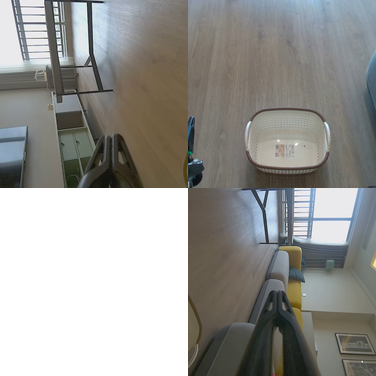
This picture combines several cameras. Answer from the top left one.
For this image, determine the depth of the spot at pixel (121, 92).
Approximately 139 centimeters
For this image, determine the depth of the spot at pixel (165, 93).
Approximately 83 centimeters
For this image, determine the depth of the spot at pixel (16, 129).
Approximately 251 centimeters
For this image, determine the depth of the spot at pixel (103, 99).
Approximately 192 centimeters
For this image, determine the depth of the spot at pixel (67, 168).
Approximately 173 centimeters
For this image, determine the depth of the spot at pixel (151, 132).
Approximately 99 centimeters
